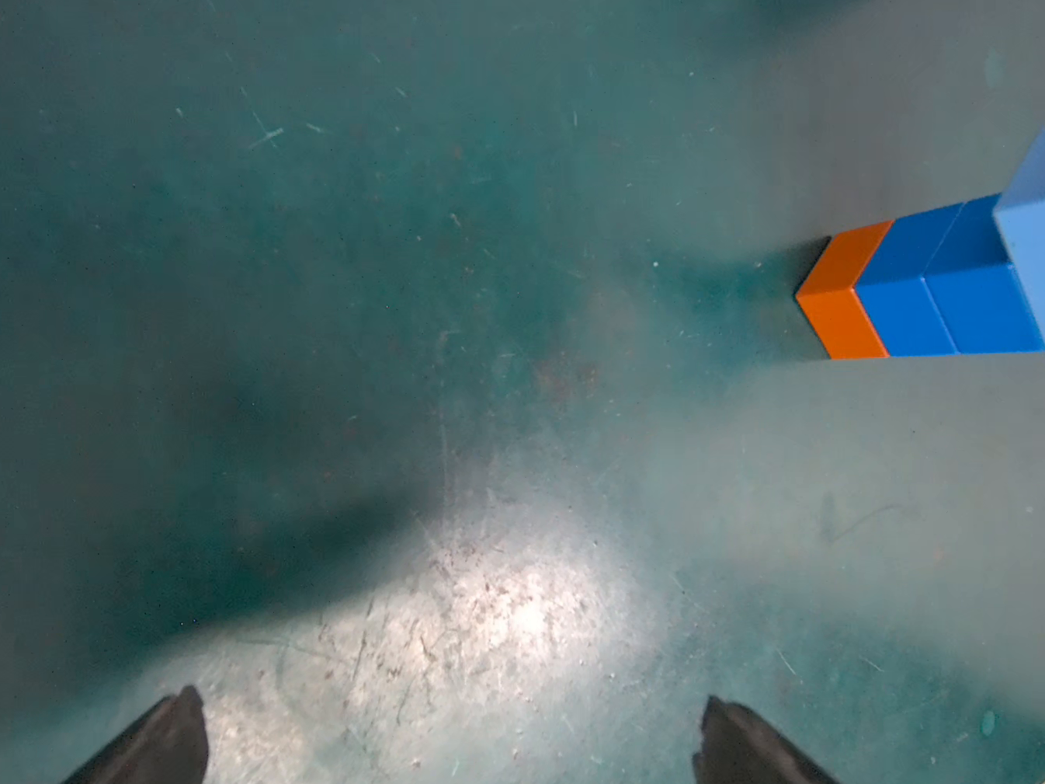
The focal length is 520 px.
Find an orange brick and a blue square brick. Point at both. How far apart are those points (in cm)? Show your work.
Orange brick: at (831, 305), depth: about 17.5 cm
Blue square brick: at (970, 273), depth: about 13.6 cm
Offset across the image: about 0.9 cm
Depth offset = 17.5 - 13.6 = 3.9 cm
Straight-line distance = sqrt(offset across the image^2 + depth offset^2) = sqrt(0.9^2 + 3.9^2) = 4.0 cm
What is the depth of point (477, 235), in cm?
14.0
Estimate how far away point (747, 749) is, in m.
0.08
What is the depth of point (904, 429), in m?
0.21
